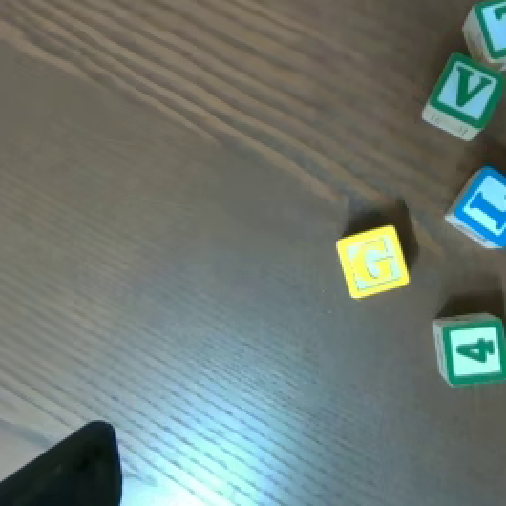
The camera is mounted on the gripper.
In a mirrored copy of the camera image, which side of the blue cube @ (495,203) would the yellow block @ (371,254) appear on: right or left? Right.
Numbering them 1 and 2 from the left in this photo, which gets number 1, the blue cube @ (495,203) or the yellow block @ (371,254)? The yellow block.
